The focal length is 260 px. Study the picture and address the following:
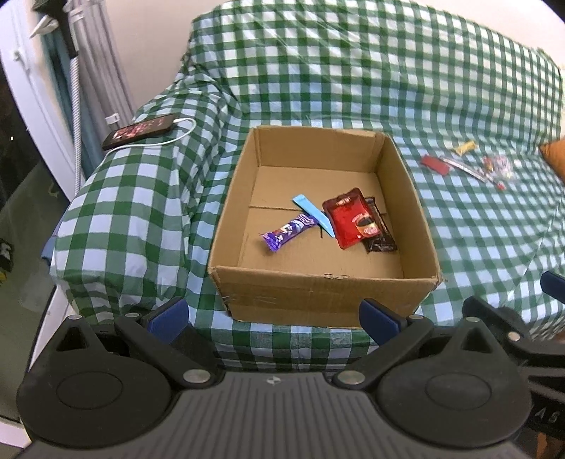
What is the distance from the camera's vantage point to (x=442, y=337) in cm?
7.8

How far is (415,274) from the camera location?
340 millimetres

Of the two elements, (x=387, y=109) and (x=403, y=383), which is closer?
(x=403, y=383)

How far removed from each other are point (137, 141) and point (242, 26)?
1.540 feet

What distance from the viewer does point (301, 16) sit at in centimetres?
54.4

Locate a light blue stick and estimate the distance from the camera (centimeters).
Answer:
(313,214), 46.8 centimeters

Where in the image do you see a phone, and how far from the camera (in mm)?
(141, 131), 451 mm

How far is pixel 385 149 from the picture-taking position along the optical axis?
488mm

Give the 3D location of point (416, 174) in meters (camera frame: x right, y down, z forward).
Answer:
(0.358, -0.155, 0.583)

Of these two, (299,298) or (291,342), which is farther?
(291,342)

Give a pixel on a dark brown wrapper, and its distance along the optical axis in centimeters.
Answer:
[380, 244], 41.4 centimeters

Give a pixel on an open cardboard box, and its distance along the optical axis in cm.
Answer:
[318, 290], 29.7 cm

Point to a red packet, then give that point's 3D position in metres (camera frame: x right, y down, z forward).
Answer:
[353,219], at (0.135, -0.029, 0.441)

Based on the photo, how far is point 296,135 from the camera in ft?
1.672

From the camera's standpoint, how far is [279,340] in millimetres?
372

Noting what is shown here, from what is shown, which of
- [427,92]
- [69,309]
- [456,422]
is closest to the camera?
[456,422]

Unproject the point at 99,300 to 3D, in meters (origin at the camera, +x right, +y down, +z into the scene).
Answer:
(-0.274, 0.101, 0.333)

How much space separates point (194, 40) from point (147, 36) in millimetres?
347

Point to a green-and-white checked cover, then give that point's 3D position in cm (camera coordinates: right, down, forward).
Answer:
(353,71), at (22.7, -47.9, 63.0)

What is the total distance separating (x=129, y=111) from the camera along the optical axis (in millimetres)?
901

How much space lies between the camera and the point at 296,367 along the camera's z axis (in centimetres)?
39.5

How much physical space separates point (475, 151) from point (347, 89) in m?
0.468

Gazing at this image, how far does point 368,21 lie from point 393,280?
0.723m
